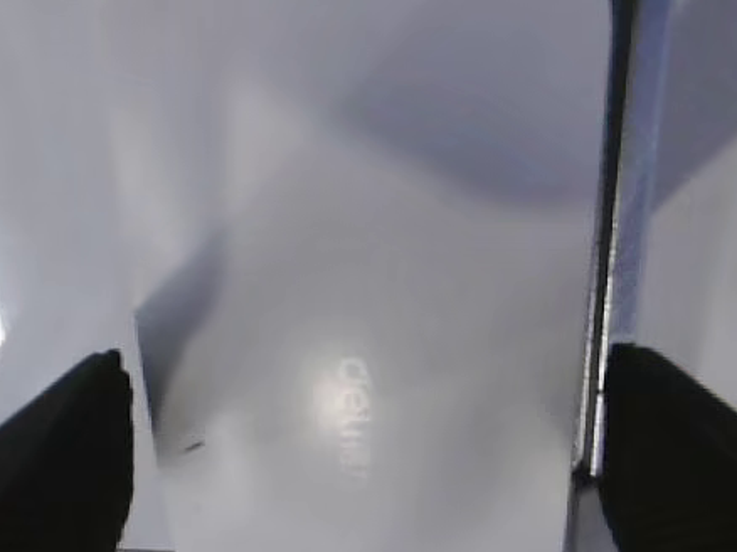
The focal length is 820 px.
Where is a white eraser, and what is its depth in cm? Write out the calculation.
Location: (352, 157)
Edges: (135, 279), (591, 279)
Apparent span = 591 - 135 = 456 px
Physical span ≈ 6.1 cm
Depth = focal length × physical span / apparent span = 820 × 6.1 / 456 = 11.0 cm
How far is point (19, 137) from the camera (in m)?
0.15
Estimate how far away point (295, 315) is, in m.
0.11
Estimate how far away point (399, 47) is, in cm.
10.2
